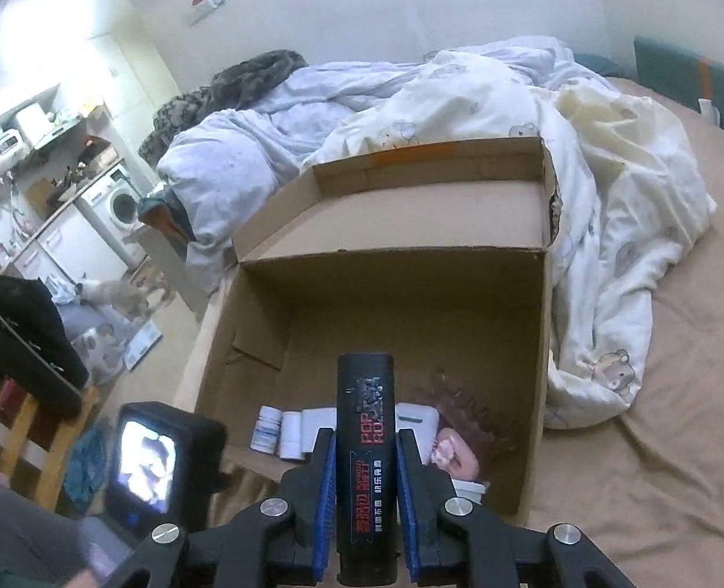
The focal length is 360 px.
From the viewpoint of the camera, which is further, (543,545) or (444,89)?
(444,89)

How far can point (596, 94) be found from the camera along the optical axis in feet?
1.18

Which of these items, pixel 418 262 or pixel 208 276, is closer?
pixel 418 262

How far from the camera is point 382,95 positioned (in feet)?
2.56

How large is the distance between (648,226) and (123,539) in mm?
541

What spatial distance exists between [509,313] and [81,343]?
1.89 m

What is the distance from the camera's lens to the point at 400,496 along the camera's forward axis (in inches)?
3.31

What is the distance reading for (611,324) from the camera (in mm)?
275

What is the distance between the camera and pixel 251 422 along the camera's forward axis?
0.34 m

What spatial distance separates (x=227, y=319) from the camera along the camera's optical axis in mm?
324

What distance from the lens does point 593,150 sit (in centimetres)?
36.0

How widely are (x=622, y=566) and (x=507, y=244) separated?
0.844 feet

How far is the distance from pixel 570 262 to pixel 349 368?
28.7cm

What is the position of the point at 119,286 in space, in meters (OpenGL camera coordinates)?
(-1.419, 0.103, -1.737)

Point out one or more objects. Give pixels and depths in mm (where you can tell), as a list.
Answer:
- box (535,355)
- black tube (365,470): 96 mm
- bed (659,499)

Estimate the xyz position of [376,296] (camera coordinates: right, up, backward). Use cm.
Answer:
(1.4, -0.2, -34.4)

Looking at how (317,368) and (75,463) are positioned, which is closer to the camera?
(317,368)

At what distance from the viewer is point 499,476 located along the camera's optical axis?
9.31 inches
